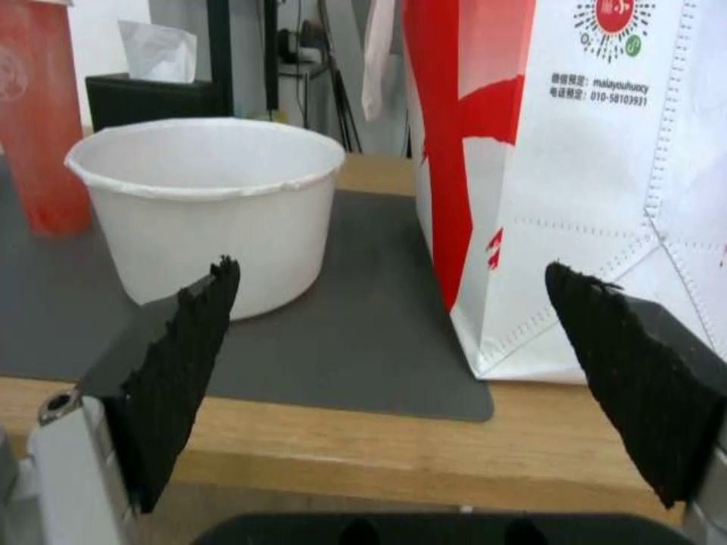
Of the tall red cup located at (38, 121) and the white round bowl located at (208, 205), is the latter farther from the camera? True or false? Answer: false
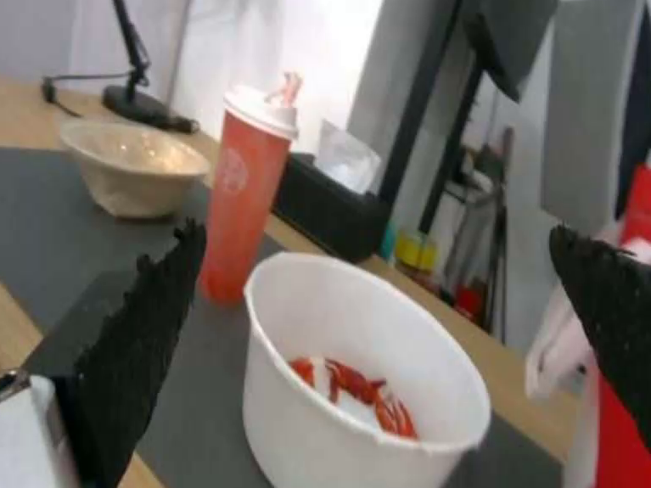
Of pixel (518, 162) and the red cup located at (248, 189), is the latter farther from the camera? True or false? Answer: false
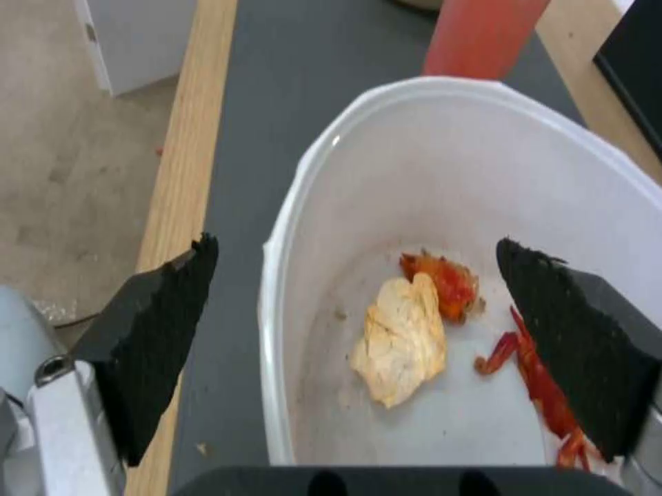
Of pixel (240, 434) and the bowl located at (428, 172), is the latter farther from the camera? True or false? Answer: true
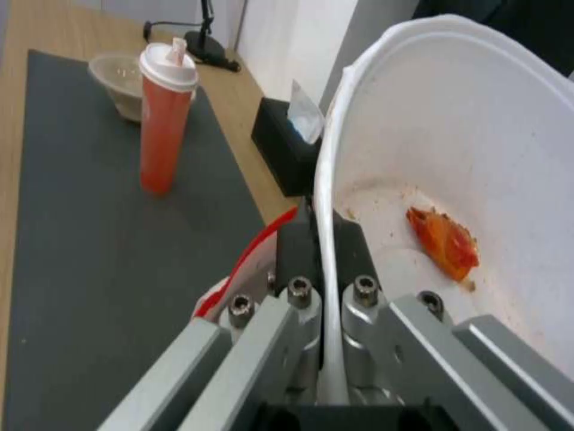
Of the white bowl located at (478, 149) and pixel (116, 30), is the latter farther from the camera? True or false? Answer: true
